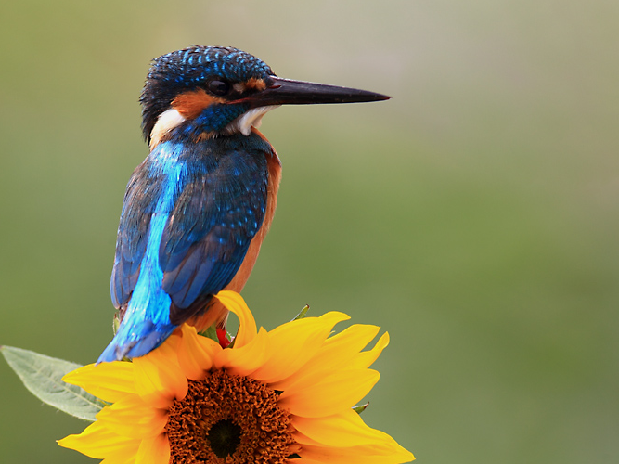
[request] So how far is the sunflower center disc near [229, 438] from the kingfisher near [199, 190]?
Options: 38.8 centimeters | 8.3 centimeters | 3.9 centimeters | 18.0 centimeters
[reply] 8.3 centimeters
[request] which of the spot at pixel [128, 431] and the kingfisher near [199, 190] does the camera see from farther away
Options: the kingfisher near [199, 190] | the spot at pixel [128, 431]
[reply] the kingfisher near [199, 190]
[request] So how far away from us is the sunflower center disc near [229, 438] in this picture?
Options: 20.0 centimeters | 32.4 centimeters
[reply] 32.4 centimeters
[request] For the spot at pixel [277, 411] and the spot at pixel [243, 154], whose distance to the camera is larger?
Options: the spot at pixel [277, 411] | the spot at pixel [243, 154]
[reply] the spot at pixel [243, 154]
[request] i need the depth for the spot at pixel [231, 180]
Options: 37.0 centimeters | 77.8 centimeters
[reply] 37.0 centimeters
